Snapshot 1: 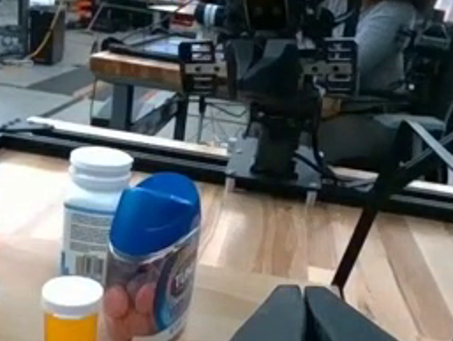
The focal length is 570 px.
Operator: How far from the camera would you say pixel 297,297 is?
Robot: 9.6 centimeters.
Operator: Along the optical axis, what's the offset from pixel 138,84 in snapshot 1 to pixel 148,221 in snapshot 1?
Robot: -145.5 centimeters.
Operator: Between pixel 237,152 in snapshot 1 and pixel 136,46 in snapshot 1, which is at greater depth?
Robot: Pixel 136,46 in snapshot 1.
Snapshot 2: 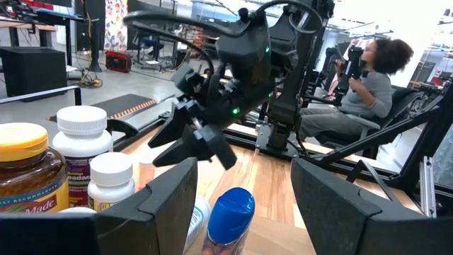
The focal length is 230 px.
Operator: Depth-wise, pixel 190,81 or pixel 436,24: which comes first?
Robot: Pixel 190,81.
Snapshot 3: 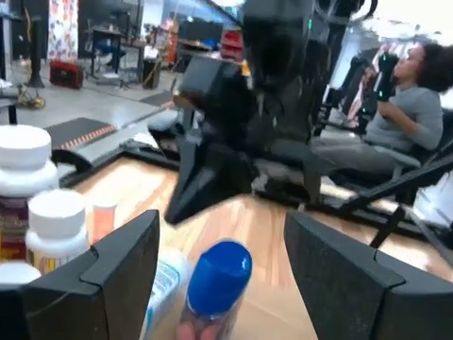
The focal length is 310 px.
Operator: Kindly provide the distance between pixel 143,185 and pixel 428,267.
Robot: 52.6 centimeters.
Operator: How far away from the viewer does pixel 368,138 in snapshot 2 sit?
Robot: 58.8 centimeters.
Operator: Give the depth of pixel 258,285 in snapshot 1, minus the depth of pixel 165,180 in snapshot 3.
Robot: -21.5 centimeters.
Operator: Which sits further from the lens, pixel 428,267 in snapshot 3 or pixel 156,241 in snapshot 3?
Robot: Pixel 428,267 in snapshot 3.
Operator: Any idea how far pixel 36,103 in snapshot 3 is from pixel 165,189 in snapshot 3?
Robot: 358.0 centimeters.
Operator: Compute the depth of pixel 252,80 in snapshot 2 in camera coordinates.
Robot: 28.8 centimeters.
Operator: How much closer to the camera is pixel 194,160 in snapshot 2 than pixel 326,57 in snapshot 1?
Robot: 46.5 centimeters.
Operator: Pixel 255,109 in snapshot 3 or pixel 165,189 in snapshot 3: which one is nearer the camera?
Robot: Pixel 255,109 in snapshot 3.
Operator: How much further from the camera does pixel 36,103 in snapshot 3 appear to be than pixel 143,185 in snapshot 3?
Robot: 279.0 centimeters.
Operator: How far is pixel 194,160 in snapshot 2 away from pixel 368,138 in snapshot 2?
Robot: 61.5 centimeters.
